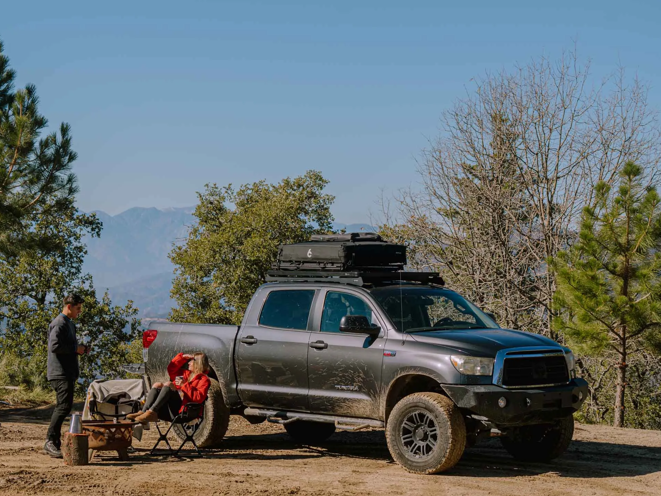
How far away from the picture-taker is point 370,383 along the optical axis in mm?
8542

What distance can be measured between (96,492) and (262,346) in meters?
2.78

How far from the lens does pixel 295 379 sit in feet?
29.7

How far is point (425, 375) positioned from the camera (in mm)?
8157

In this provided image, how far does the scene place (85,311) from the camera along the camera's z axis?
3362 centimetres

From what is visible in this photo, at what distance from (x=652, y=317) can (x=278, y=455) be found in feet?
31.6

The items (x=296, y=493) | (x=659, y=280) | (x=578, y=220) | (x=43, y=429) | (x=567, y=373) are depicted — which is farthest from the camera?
(x=578, y=220)

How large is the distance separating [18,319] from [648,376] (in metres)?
24.3

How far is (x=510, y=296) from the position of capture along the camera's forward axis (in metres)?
20.9

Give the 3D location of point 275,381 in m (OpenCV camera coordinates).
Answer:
(-0.64, 1.56, 9.23)

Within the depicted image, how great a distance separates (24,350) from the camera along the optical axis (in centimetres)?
3192

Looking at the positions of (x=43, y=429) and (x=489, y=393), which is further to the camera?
(x=43, y=429)

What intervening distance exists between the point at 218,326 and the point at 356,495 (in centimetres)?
350

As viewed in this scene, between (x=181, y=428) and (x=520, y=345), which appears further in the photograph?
(x=181, y=428)

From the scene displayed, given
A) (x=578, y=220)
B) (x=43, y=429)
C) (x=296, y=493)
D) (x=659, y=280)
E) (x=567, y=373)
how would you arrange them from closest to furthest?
(x=296, y=493) → (x=567, y=373) → (x=43, y=429) → (x=659, y=280) → (x=578, y=220)

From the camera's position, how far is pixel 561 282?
51.2 feet

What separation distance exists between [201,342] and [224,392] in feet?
2.39

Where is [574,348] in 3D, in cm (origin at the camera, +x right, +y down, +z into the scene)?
(497, 205, 1620)

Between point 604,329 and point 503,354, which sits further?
point 604,329

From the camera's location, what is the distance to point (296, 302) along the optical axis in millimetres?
9429

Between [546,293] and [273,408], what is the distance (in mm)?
13160

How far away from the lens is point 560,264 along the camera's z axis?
53.5ft

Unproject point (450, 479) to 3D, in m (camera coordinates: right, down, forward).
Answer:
(1.18, 2.27, 7.81)
